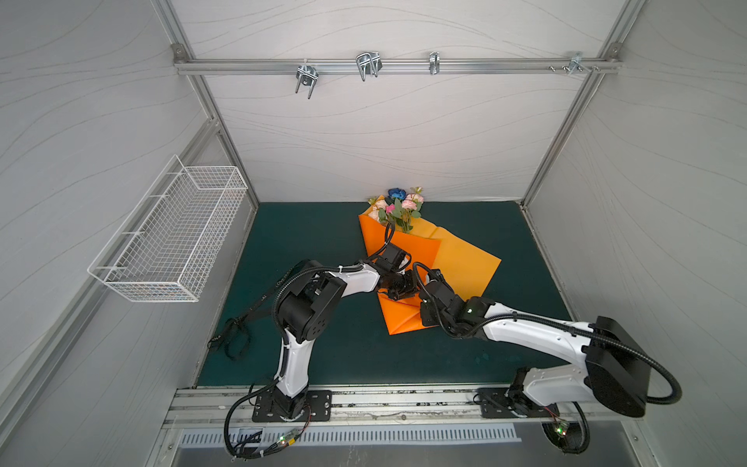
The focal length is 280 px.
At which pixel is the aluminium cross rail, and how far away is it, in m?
(192, 66), 0.802 m
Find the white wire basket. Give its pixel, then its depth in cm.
(167, 248), 69.6 cm
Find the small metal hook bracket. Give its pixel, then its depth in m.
(434, 67), 0.798 m
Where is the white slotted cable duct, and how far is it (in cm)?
(328, 434), 71.3 cm
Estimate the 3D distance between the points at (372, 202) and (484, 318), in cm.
72.5
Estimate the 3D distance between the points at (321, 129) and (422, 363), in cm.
83.1
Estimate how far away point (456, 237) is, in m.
1.137
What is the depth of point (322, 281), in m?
0.577
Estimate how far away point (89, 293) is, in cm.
52.9
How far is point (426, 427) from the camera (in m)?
0.726
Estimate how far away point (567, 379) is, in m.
0.539
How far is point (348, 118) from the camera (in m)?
0.972
